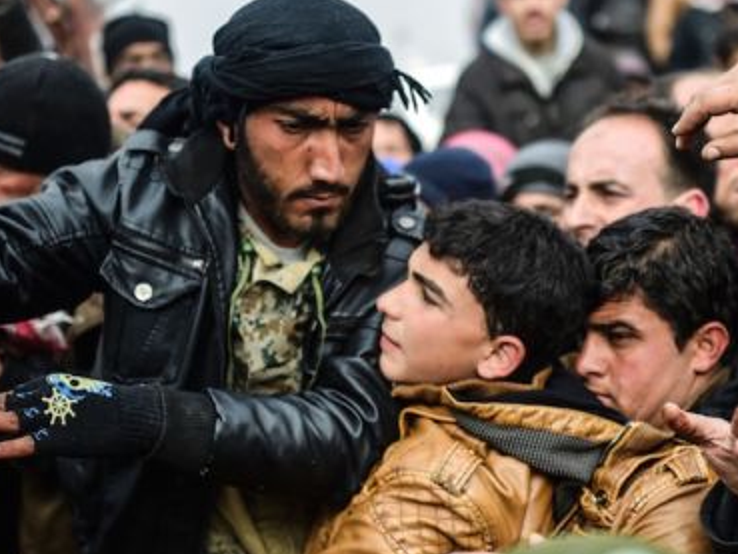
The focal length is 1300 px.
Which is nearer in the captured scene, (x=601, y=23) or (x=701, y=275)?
(x=701, y=275)

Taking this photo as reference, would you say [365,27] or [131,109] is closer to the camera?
[365,27]

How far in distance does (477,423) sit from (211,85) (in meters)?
0.95

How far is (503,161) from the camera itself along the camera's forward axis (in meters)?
5.94

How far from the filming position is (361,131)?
2.88 metres

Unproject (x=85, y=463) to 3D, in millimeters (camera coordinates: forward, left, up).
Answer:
(2968, 634, -417)

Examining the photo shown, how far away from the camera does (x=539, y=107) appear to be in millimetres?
6680

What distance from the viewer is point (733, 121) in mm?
2665

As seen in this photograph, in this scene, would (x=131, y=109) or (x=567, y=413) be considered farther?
(x=131, y=109)

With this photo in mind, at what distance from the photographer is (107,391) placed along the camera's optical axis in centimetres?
248

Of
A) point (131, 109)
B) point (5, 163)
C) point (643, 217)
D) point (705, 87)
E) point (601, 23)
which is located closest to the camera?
point (705, 87)

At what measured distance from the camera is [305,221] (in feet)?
9.45

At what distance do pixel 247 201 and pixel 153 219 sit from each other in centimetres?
22

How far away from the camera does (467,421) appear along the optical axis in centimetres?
252

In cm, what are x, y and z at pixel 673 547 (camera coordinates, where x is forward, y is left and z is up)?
(240, -57, -51)

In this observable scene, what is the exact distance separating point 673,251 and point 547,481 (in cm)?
72

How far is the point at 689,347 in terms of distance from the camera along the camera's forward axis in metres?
2.99

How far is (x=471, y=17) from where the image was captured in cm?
1234

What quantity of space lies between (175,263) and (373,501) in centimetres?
70

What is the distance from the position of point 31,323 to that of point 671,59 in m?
7.24

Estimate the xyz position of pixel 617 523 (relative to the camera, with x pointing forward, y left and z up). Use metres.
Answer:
(2.40, -0.46, -0.46)

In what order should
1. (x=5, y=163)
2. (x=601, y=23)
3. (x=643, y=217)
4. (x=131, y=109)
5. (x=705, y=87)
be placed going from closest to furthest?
(x=705, y=87), (x=643, y=217), (x=5, y=163), (x=131, y=109), (x=601, y=23)

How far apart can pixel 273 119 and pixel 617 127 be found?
1378 millimetres
